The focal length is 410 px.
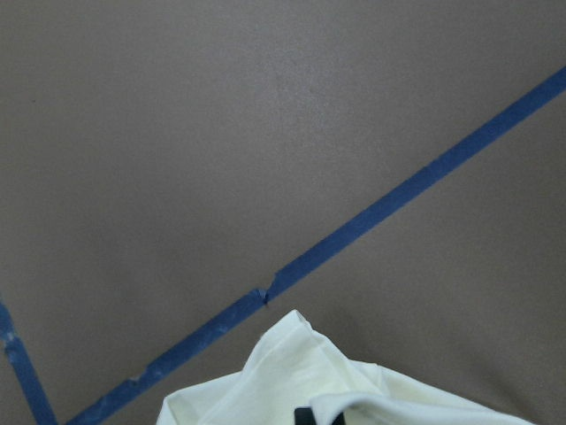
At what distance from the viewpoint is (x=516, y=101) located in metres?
0.214

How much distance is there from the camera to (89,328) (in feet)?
0.715

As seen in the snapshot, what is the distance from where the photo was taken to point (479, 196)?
20.4cm

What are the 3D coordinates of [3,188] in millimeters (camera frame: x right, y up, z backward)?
(-172, 14, -251)

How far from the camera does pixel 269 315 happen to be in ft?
0.670

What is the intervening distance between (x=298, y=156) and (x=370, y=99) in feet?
0.169

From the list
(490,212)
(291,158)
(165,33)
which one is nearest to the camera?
(490,212)

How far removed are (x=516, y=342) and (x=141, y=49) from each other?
0.878 feet

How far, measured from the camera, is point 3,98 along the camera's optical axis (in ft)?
0.886

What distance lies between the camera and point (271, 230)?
21.6 cm

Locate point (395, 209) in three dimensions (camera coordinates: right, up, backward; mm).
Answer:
(57, 1, -209)

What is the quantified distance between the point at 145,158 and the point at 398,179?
5.69 inches

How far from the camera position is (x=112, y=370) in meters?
0.210

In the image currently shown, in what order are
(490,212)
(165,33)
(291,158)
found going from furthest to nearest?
(165,33) > (291,158) > (490,212)

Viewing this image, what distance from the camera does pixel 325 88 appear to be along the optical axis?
23.4 cm

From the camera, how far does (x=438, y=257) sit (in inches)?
7.84

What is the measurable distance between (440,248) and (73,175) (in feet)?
0.694

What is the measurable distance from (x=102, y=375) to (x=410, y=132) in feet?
0.673

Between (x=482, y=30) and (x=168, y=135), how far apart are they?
7.42 inches

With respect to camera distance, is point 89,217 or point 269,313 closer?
point 269,313

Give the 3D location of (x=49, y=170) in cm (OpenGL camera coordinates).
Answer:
(-14.3, 2.5, -24.9)
